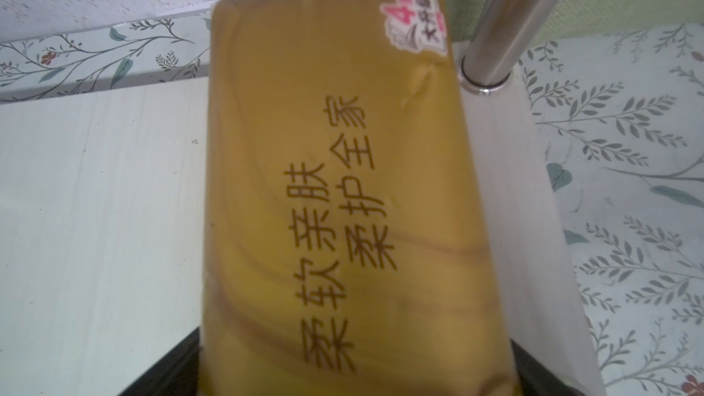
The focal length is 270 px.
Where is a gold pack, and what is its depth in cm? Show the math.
Position in the image: (331, 202)
Opposite edges: (205, 205), (481, 205)
Size in the image = 481 - 205 = 276 px
Physical size: about 7.0 cm
Distance from the camera = focal length * physical size / size in the image = 270 * 7.0 / 276 = 6.8 cm
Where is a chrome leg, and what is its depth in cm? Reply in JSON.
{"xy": [505, 12], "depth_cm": 11.6}
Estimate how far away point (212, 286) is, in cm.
6.3
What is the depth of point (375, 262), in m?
0.059
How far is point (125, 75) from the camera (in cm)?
27.3
